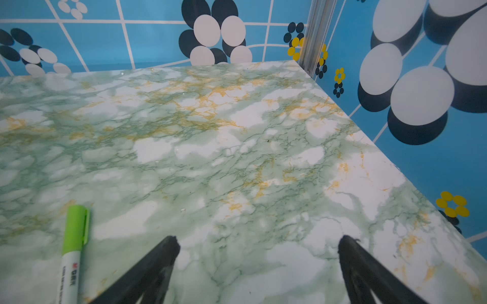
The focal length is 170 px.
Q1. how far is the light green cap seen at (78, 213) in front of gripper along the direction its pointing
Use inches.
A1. 2.0 inches

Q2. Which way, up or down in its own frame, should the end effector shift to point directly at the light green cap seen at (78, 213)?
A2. down

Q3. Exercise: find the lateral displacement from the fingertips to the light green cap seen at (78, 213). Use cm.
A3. left 15.9 centimetres

